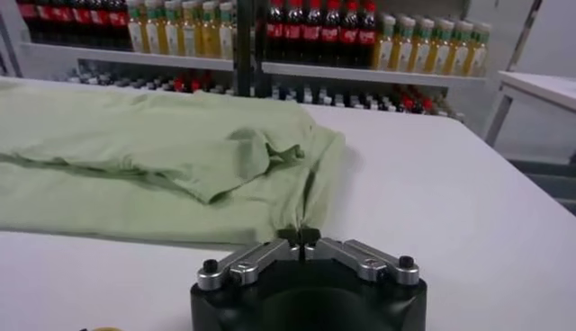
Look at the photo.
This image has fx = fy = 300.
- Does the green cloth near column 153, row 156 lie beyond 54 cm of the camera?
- No
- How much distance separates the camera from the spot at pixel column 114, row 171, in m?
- 0.301 m, roughly.
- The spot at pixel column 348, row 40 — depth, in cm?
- Maybe 114.2 cm.
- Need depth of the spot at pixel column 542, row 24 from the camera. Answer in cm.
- I'd say 156.7 cm.
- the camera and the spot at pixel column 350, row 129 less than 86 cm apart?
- Yes
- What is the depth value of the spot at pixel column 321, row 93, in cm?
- Roughly 130.4 cm from the viewpoint.
